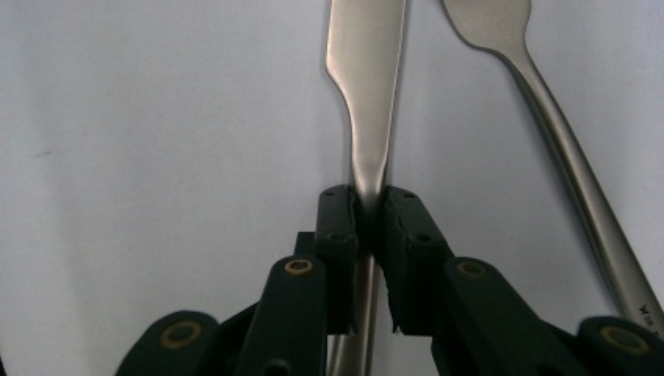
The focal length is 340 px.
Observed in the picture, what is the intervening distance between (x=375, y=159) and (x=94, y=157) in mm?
82

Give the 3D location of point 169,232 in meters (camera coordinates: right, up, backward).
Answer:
(-0.050, -0.014, -0.104)

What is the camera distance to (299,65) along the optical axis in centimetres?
9.7

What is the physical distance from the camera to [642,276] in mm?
90

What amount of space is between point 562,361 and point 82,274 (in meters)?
0.125

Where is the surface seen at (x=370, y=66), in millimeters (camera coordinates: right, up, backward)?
(11, 35, -97)

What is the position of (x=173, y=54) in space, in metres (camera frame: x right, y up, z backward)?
(-0.045, 0.038, -0.096)

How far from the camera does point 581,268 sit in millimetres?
109

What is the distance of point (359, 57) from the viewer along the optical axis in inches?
3.81

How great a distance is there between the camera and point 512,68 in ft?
0.322

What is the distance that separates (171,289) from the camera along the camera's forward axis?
0.352 ft

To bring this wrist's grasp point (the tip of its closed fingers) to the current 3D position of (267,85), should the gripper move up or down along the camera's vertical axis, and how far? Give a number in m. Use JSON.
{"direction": "up", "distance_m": 0.036}

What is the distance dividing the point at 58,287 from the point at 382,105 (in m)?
0.115

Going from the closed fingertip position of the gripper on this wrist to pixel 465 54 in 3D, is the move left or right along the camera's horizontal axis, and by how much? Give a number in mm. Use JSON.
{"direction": "right", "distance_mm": 30}

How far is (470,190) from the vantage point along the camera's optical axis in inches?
4.12

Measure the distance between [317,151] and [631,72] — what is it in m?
0.096

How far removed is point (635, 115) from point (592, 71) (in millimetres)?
19

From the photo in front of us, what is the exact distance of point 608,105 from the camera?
0.333ft

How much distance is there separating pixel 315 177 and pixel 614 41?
0.096 metres

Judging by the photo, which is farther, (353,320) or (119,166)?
(119,166)

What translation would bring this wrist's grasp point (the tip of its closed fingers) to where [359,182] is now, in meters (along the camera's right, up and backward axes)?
(-0.002, 0.008, 0.026)

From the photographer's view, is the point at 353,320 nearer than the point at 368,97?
Yes

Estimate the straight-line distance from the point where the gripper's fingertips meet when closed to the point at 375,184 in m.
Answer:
0.028

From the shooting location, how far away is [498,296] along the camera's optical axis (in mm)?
59
